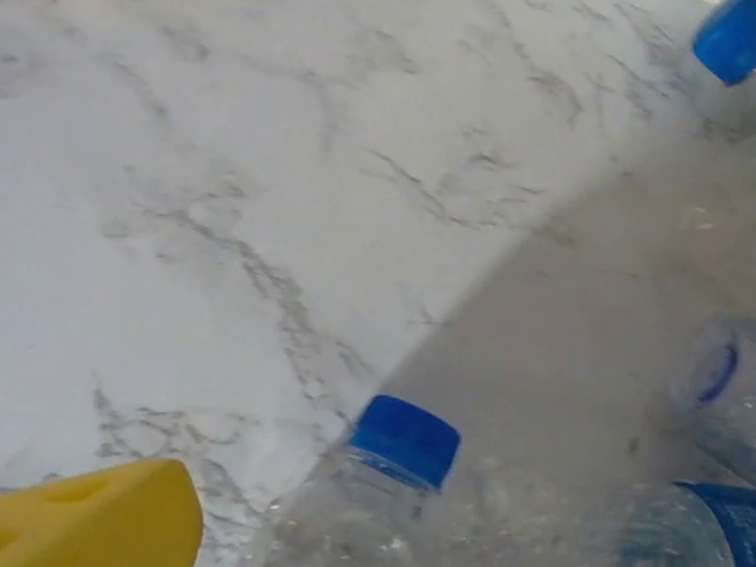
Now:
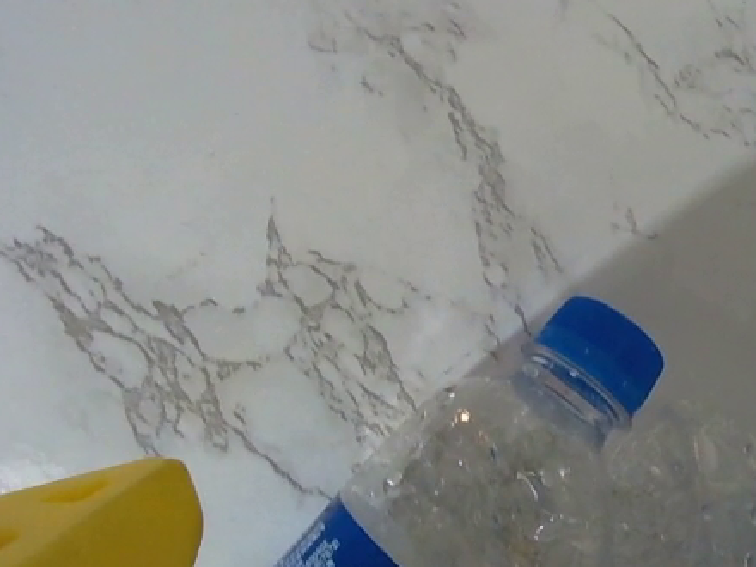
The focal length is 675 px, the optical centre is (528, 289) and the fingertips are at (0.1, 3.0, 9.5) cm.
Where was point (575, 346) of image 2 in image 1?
[378, 441]
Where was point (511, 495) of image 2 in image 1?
out of view
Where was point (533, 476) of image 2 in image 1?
[361, 557]
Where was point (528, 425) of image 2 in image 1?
[349, 516]
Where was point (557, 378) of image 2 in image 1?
[373, 470]
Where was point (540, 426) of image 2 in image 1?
[361, 515]
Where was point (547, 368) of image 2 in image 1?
[363, 463]
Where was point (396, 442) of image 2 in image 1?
[250, 555]
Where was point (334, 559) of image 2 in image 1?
out of view
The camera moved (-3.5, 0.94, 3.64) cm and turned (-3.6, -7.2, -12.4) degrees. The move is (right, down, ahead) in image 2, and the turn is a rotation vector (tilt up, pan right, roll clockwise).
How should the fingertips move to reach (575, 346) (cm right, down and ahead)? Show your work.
Same point in image 1: (378, 441)
Lens distortion: small
Corrected for the turn = (378, 441) rotated by (3.6, 7.2, 12.4) degrees = (442, 369)
Shift in x = 442 - 575 = -133 px
Pixels from centre = 442 - 528 = -86 px
Depth = (focal length * move right - pixels from centre * move ahead) / shift = (675 * (-3.5) - (-86) * 3.64) / (-133) = (-2362.5 - (-313.04)) / (-133) = -2049.46 / (-133) = 15.4 cm
Right of the camera = (x - centre x) * depth / focal length = (575 - 528) * 15.4 / 675 = 1.1 cm
Down from the camera = (y - centre y) * depth / focal length = (346 - 289) * 15.4 / 675 = 1.3 cm
From the fingertips = (right, down, depth) - fingertips = (1.1, 1.3, 15.4) - (0.1, 3.0, 9.5) = (1.0, -1.7, 5.9) cm
Between the fingers? no
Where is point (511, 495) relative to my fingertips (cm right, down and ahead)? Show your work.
Same point in image 1: out of view, so can't triangulate
Depth by eye ≈ 13.8 cm
Right of the camera = (x - centre x) * depth / focal length = (511 - 528) * 13.8 / 675 = -0.3 cm
Down from the camera = (y - centre y) * depth / focal length = (495 - 289) * 13.8 / 675 = 4.2 cm
From the fingertips = (right, down, depth) - fingertips = (-0.3, 4.2, 13.8) - (0.1, 3.0, 9.5) = (-0.4, 1.2, 4.3) cm
Between the fingers? no
